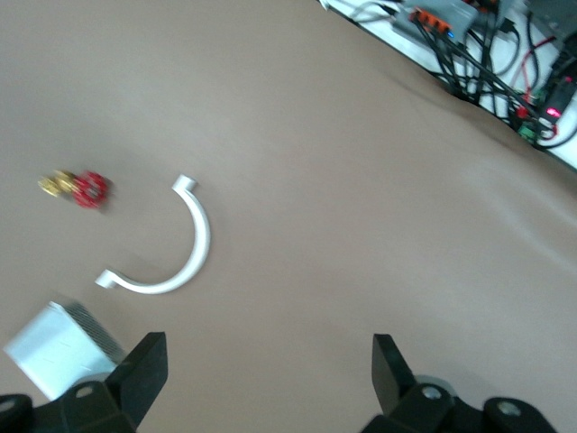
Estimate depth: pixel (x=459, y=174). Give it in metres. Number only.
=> 0.501
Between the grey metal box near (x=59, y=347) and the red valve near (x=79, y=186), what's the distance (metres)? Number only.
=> 0.225
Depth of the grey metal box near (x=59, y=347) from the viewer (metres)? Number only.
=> 0.479
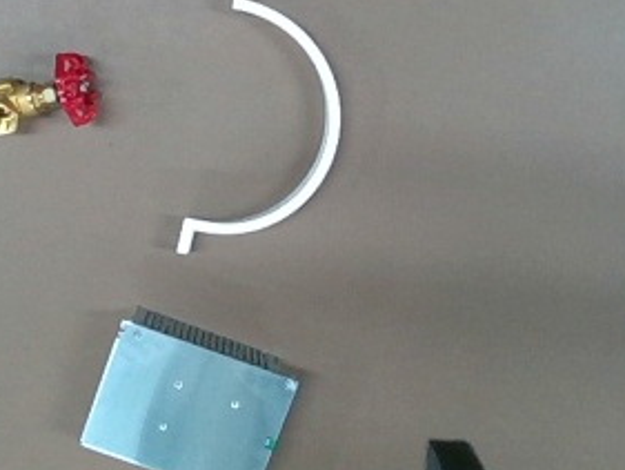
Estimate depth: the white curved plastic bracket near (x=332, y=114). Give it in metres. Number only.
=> 0.591
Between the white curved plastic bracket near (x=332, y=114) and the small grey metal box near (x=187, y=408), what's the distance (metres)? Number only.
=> 0.228
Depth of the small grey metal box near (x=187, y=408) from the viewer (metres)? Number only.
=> 0.610
